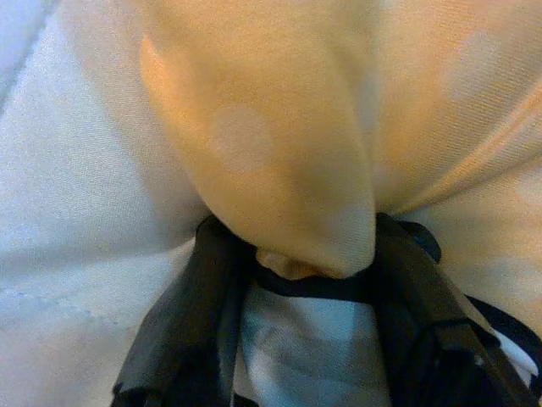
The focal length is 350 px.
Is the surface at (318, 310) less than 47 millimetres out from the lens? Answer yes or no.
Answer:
no
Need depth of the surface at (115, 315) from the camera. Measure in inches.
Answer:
The camera is 3.6 inches from the surface at (115, 315).
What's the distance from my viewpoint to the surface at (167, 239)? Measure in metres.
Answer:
0.090 metres from the camera.
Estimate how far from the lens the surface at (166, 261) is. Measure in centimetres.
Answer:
I'd say 9.0 centimetres.
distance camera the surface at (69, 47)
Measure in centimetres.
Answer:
The camera is 7.0 centimetres from the surface at (69, 47).
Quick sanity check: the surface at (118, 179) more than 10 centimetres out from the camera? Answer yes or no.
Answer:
no
